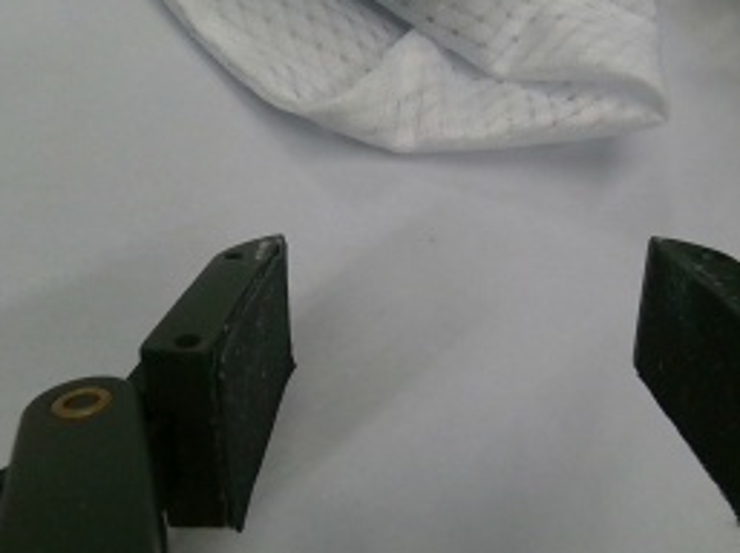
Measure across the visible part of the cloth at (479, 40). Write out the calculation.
Physical size ≈ 12.4 cm
Opposite edges: (194, 40), (657, 40)
Apparent size = 657 - 194 = 463 px
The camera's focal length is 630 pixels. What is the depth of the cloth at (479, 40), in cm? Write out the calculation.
Depth = focal length · physical size / apparent size = 630 · 12.4 / 463 = 16.9 cm
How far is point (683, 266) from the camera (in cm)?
8.8
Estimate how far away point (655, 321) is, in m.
0.096
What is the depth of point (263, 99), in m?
0.149
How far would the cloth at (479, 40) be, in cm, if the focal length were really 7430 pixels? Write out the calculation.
Depth = focal length · physical size / apparent size = 7430 · 12.4 / 463 = 199.0 cm
